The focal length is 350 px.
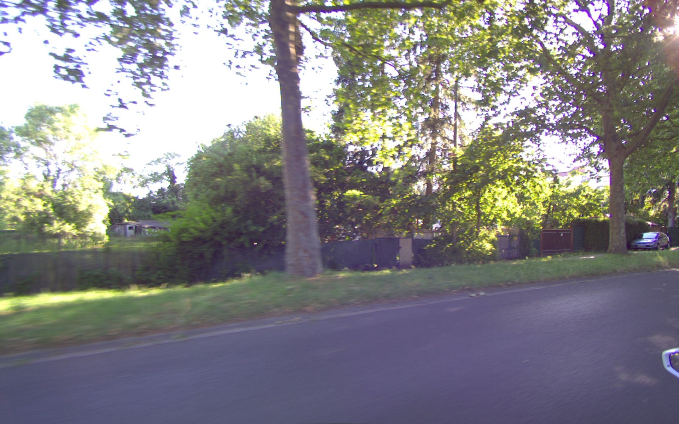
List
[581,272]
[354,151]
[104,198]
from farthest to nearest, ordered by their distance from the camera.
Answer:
[104,198], [354,151], [581,272]

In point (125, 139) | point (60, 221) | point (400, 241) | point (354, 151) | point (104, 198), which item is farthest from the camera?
point (104, 198)

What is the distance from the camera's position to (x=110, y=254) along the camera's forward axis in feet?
36.5

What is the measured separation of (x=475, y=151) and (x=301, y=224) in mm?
9475

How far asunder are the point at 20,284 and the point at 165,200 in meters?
43.5

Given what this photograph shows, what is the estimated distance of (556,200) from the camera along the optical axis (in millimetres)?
26441

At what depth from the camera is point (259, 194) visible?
1303cm

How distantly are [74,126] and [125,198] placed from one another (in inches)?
774

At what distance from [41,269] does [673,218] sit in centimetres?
5631

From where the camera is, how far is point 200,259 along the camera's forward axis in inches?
480

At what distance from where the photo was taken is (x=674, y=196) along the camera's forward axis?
127ft

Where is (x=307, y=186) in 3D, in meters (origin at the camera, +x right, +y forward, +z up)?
(-0.73, 7.32, 0.57)

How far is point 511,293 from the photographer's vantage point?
711 centimetres

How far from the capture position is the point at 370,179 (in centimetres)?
1749

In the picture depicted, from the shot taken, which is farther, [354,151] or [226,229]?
[354,151]

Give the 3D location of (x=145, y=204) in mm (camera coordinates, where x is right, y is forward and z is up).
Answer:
(-27771, 49229, 1328)

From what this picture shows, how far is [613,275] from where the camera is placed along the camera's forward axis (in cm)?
982

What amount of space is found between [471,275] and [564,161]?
1561 cm

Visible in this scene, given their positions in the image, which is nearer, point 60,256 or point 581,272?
point 581,272

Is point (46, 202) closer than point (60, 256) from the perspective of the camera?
No

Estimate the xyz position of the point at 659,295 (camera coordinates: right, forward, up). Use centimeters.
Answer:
(654, 719, -161)

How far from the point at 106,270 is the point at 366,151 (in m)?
13.7

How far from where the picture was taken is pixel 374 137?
10078mm
